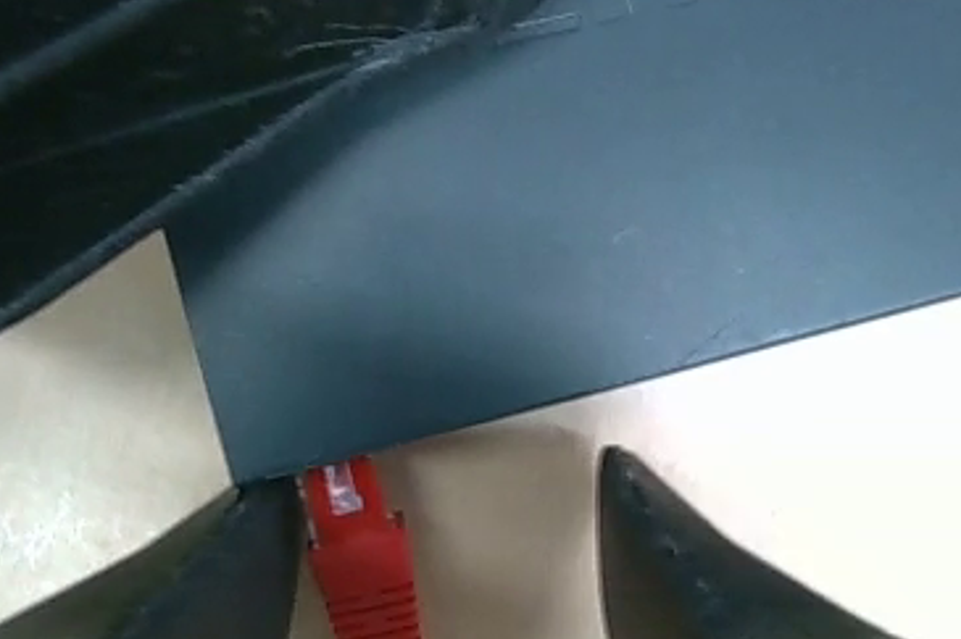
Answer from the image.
Prompt: Sideways move to line up with the dark blue slab at (935, 11), please.
Response: Right by 2.5 inches.

Prompt: What's the depth to the dark blue slab at (935, 11)?
Response: 5.2 inches.

